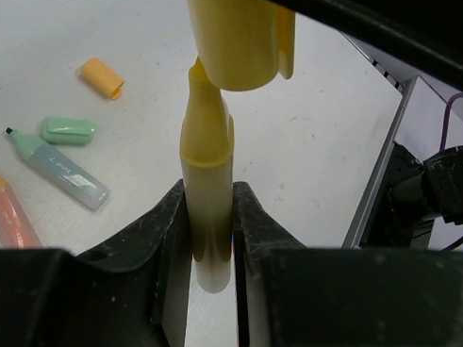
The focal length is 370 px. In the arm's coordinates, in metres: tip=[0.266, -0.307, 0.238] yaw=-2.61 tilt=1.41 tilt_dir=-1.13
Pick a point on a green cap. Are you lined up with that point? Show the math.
Green cap: at (57, 130)
Where the gripper would land if it went straight down: (104, 273)
Error right in the picture ≈ -0.064 m
Error up in the picture ≈ 0.116 m
Picture right, in the arm's axes = (cos(yaw), sin(yaw)) = (cos(-2.61), sin(-2.61)) = (-0.862, -0.507)
Picture up, in the arm's axes = (-sin(yaw), cos(yaw)) = (0.507, -0.862)
Move = error right × picture right + error up × picture up = -0.064 × (-0.862, -0.507) + 0.116 × (0.507, -0.862) = (0.114, -0.068) m
New position = tip + move = (0.266, -0.307) + (0.114, -0.068) = (0.380, -0.375) m
Length of the move = √(0.114² + (-0.068)²) = 0.133 m
Lined up (within 0.02 m)? 0.133 ≥ 0.02, so no
